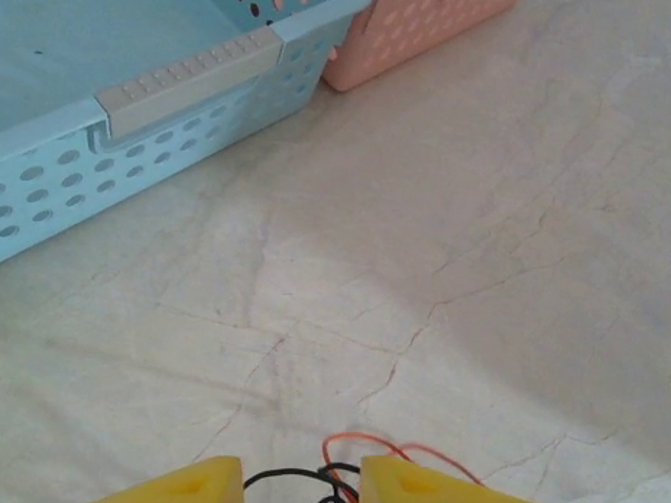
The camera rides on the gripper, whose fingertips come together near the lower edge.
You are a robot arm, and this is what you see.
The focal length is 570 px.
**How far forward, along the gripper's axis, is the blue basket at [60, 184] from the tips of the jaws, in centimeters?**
14.8 centimeters

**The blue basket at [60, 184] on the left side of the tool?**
yes

